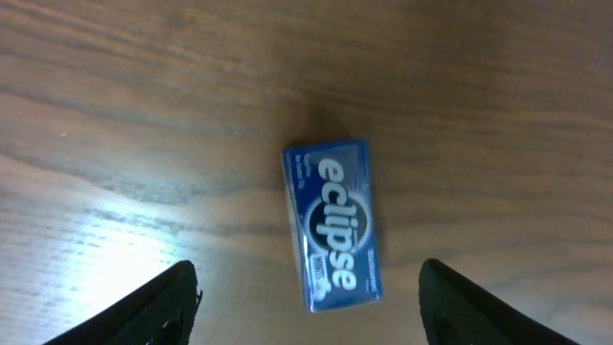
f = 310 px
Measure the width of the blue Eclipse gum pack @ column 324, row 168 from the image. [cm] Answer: 3.7 cm.
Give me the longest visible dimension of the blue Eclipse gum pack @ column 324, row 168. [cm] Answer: 7.7 cm.
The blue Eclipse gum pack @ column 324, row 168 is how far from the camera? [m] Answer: 0.137 m.
